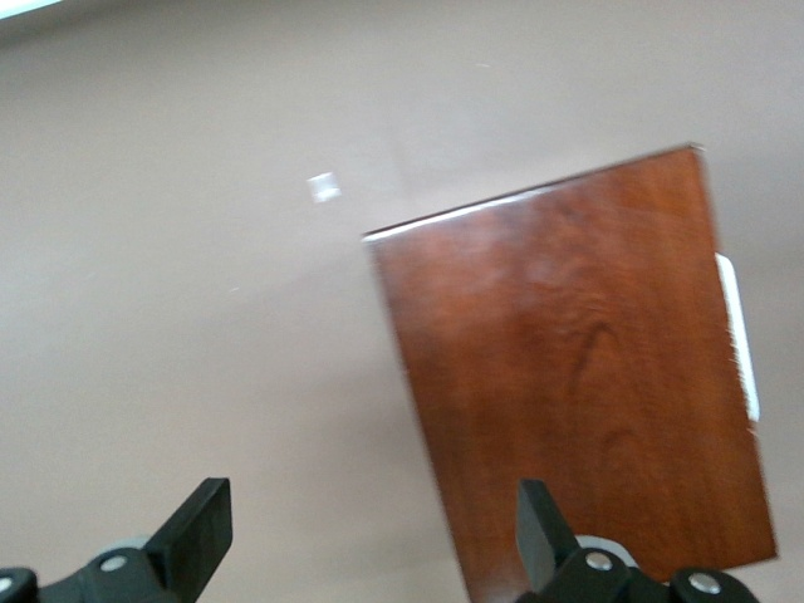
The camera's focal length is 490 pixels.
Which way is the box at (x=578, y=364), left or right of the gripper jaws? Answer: Right for the box.
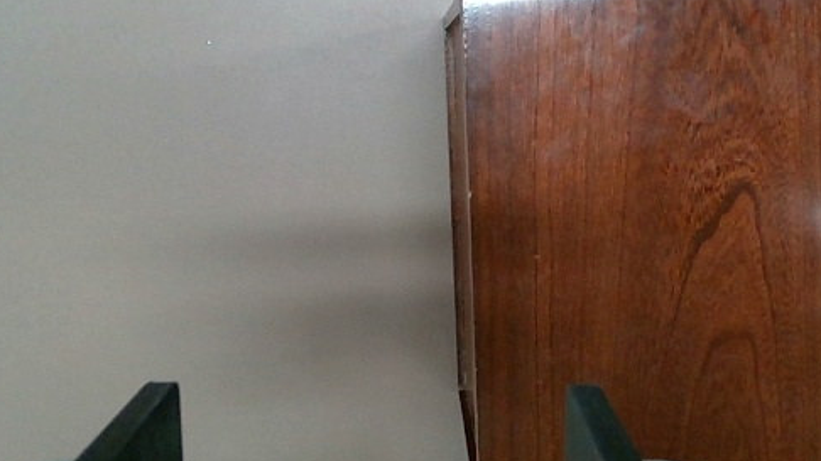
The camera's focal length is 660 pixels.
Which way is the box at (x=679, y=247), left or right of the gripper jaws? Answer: Right for the box.
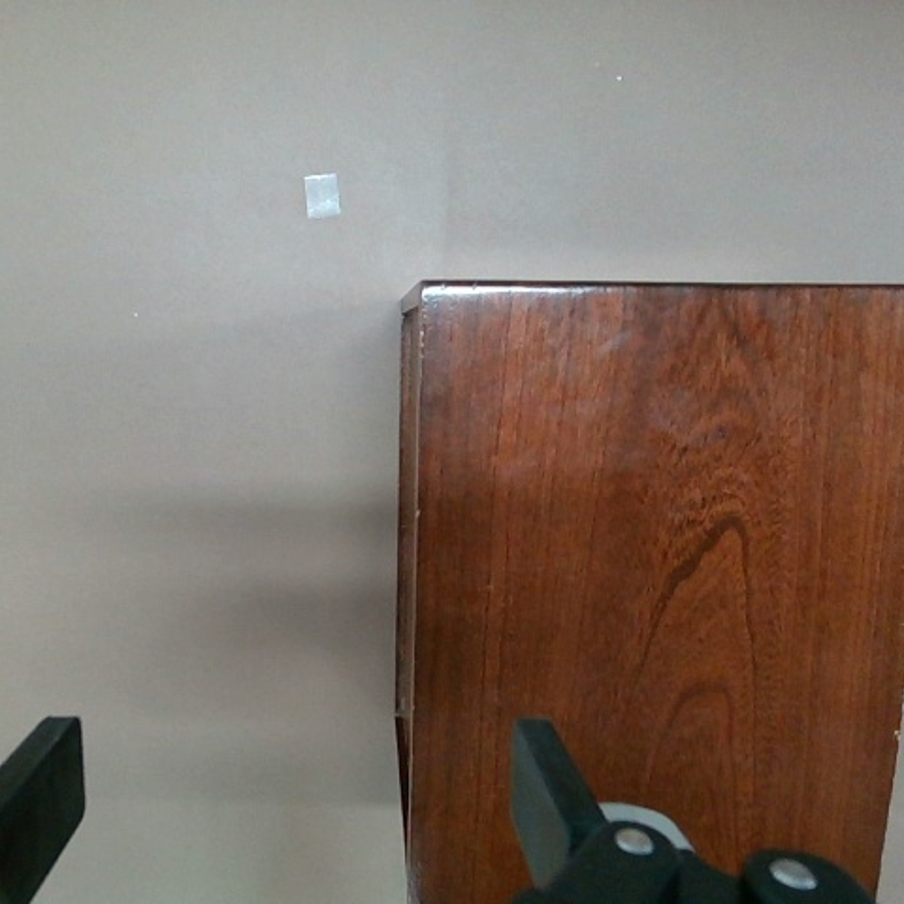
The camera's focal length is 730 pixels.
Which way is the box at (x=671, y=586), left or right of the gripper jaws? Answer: Right for the box at (x=671, y=586).
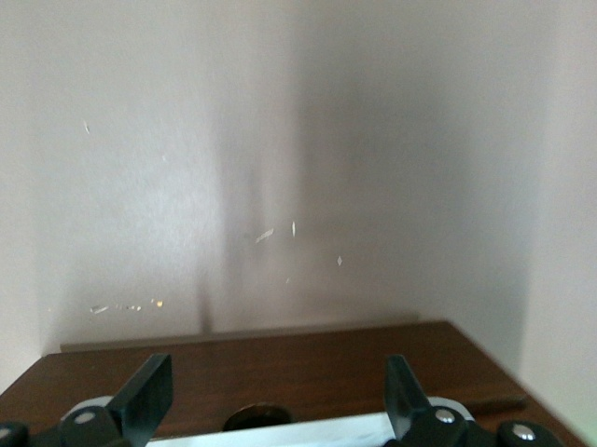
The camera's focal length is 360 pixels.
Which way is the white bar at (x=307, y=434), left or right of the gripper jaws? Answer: Right for the white bar at (x=307, y=434).
